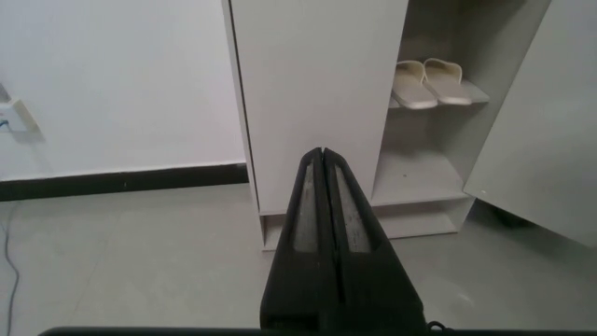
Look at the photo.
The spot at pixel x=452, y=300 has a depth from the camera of 26.8 inches.
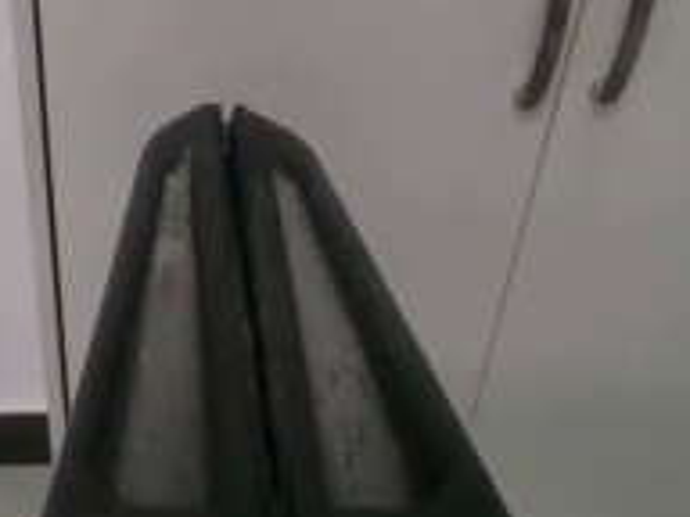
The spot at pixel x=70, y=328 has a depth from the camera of 23.7 inches.
